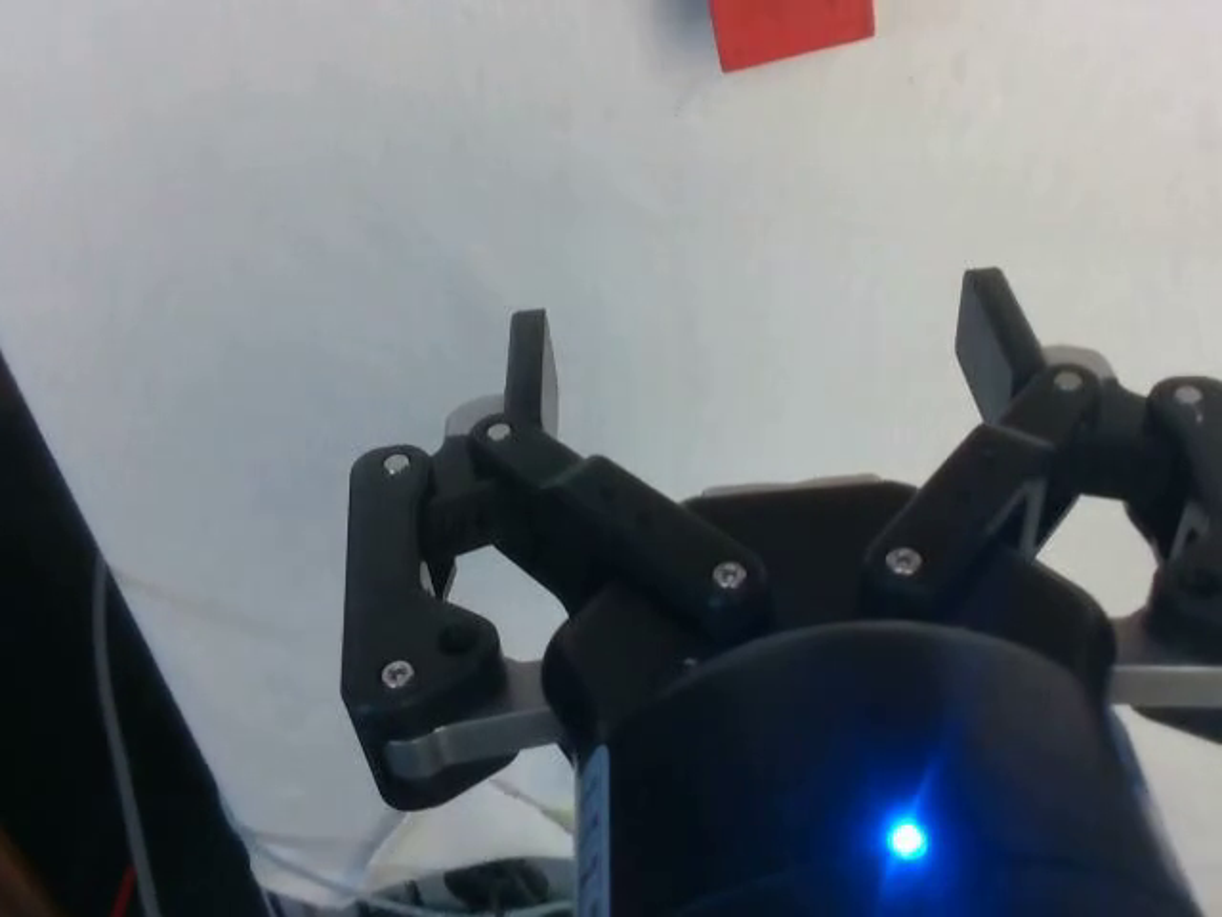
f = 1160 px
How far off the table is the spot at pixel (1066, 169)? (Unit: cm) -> ~0.0 centimeters
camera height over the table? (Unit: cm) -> ~42.0 centimeters
